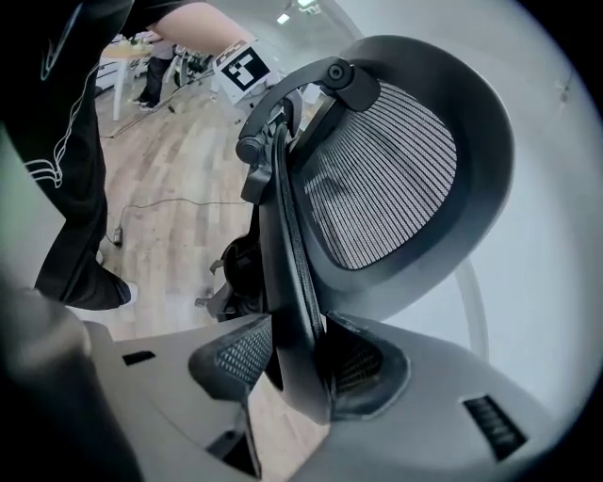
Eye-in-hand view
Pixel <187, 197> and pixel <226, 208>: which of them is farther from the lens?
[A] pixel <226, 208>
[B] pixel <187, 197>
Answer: A
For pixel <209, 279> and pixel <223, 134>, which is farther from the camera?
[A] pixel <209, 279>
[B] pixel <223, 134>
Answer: B
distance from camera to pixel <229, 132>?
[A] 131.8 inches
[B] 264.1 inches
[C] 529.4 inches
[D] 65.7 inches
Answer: D
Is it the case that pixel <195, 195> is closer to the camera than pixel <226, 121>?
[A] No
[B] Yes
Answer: B
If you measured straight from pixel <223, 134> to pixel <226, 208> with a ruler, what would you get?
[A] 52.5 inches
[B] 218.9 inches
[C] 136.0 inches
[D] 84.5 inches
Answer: A
